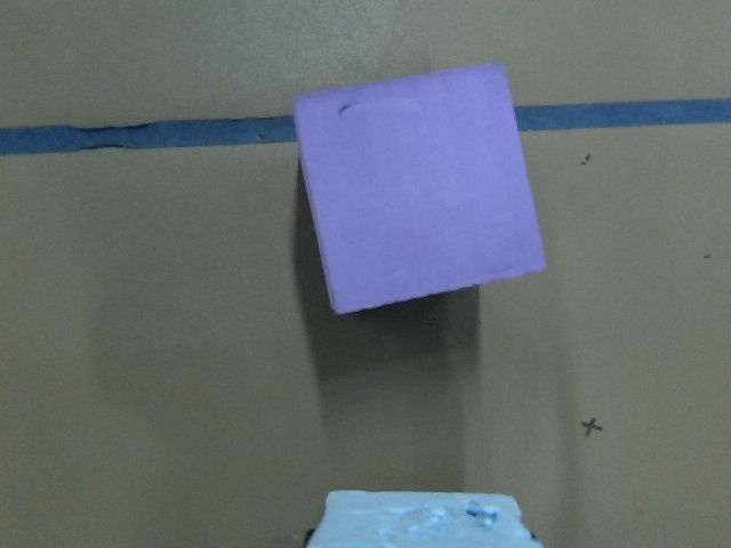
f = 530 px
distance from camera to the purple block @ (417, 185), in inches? Roughly 5.7 inches.
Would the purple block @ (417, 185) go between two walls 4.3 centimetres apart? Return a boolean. False
